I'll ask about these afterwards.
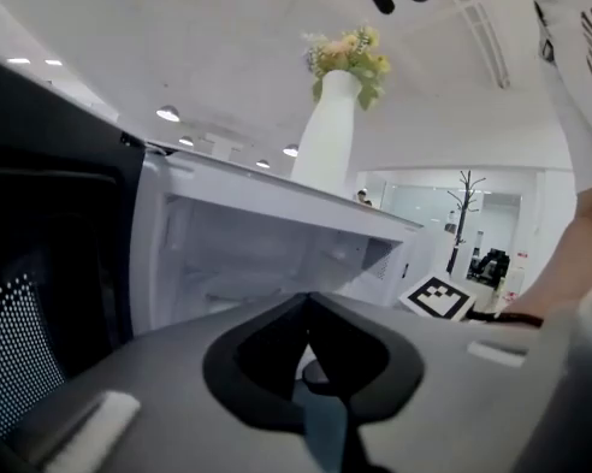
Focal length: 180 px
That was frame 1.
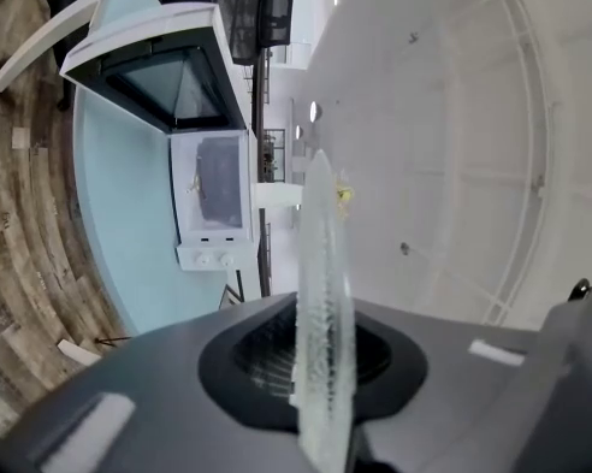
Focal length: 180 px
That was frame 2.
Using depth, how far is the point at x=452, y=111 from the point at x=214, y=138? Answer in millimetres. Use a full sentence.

The Euclidean distance from the point at x=452, y=111 to the point at x=214, y=138 measures 3119 mm.

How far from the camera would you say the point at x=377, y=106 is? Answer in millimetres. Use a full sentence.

The distance between the lens and the point at x=377, y=106 is 2975 mm.

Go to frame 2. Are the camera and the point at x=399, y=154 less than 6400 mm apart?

yes

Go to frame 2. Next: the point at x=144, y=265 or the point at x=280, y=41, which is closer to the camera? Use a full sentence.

Of the point at x=280, y=41 and the point at x=144, y=265, the one nearer the lens is the point at x=144, y=265.

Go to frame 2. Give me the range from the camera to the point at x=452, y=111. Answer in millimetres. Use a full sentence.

Along the camera's viewing axis, the point at x=452, y=111 is 1687 mm out.

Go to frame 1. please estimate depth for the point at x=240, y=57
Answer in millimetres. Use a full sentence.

The range from the camera to the point at x=240, y=57 is 2163 mm.

